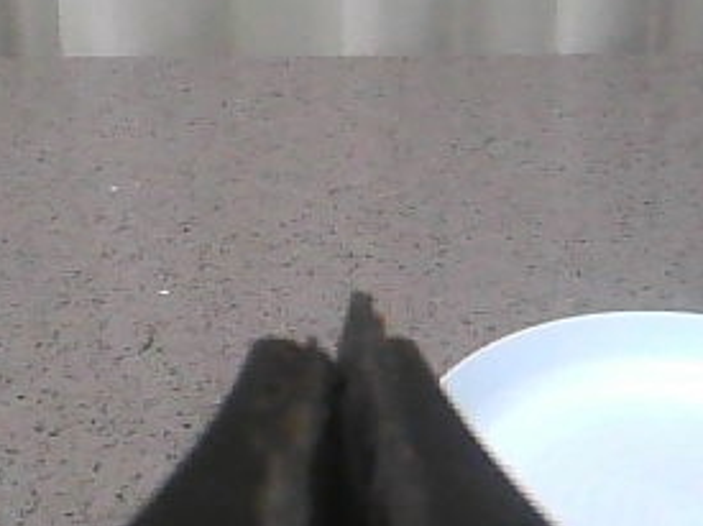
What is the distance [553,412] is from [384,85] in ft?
1.037

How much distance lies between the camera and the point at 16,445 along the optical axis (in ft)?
1.435

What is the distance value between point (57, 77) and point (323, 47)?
0.163 m

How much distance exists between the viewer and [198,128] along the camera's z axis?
670 mm

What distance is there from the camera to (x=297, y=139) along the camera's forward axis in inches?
25.86

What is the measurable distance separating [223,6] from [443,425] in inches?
27.14

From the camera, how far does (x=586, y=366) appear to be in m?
0.459

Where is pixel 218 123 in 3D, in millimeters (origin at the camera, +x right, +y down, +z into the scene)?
(-72, -76, 676)

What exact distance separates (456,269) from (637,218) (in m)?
0.094

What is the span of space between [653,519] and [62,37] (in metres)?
0.509

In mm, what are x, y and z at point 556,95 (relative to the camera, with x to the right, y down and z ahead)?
(115, -94, 700)

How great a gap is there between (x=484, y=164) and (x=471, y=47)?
0.182 meters

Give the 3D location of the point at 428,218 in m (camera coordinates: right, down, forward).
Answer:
(0.035, -0.021, 0.575)

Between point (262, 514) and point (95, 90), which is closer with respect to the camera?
point (262, 514)

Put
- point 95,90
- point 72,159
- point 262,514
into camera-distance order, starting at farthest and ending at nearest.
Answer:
1. point 95,90
2. point 72,159
3. point 262,514

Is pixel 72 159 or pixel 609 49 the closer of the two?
pixel 72 159

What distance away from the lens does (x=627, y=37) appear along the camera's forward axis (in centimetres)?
76.5

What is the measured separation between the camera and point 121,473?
0.424m

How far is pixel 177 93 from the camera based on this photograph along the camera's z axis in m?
0.717

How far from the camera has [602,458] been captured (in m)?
0.426

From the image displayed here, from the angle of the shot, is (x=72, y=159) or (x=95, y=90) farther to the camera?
(x=95, y=90)

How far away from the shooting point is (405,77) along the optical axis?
2.392 ft

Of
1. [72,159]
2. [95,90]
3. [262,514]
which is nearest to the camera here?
[262,514]
